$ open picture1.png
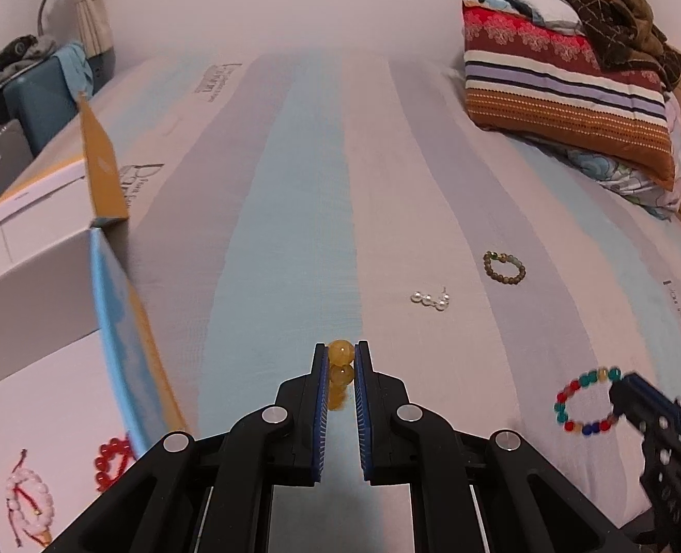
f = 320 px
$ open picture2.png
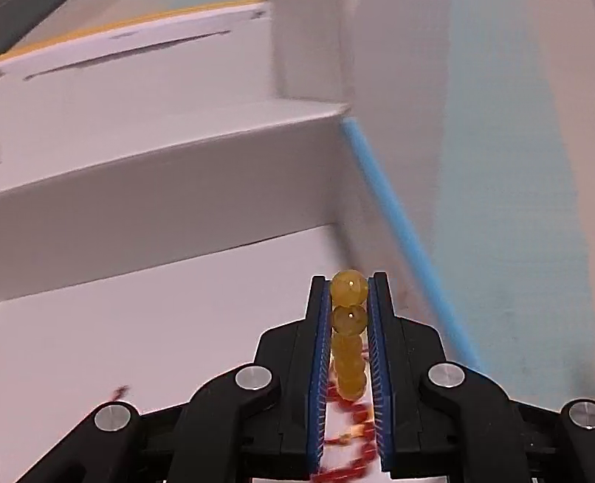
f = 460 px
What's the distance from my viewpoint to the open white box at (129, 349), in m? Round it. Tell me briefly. It's 0.32 m away.
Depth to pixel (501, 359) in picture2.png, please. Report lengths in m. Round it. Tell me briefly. Looks like 0.30 m.
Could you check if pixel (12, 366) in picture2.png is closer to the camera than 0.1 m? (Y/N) N
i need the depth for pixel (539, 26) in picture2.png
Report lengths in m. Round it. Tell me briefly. About 0.60 m.
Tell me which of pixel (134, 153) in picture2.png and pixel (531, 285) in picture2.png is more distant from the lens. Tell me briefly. The more distant is pixel (531, 285) in picture2.png.
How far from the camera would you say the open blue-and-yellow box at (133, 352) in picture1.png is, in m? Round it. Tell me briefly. About 0.18 m from the camera.
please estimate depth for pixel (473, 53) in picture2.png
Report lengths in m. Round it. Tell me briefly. 0.55 m or so.
